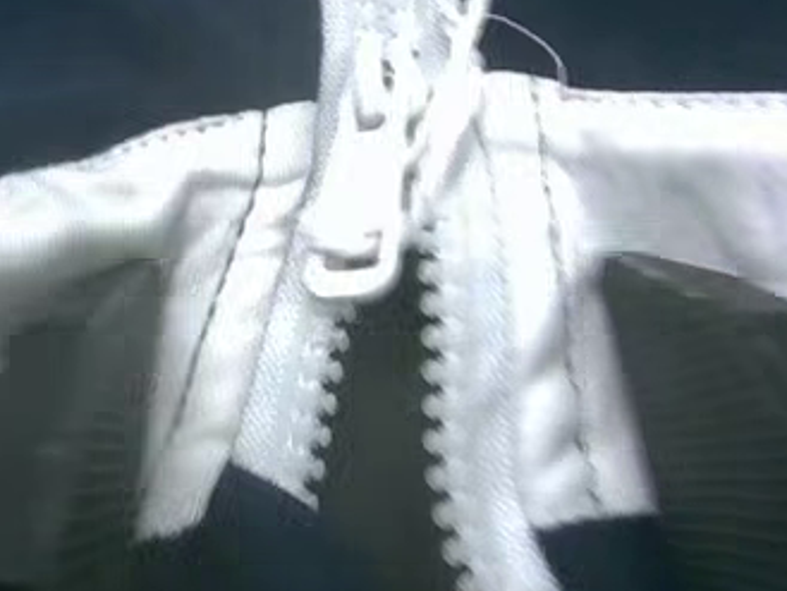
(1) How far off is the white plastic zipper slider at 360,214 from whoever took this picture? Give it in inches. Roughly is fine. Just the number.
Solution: 4
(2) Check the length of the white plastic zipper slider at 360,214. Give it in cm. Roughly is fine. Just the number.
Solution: 3
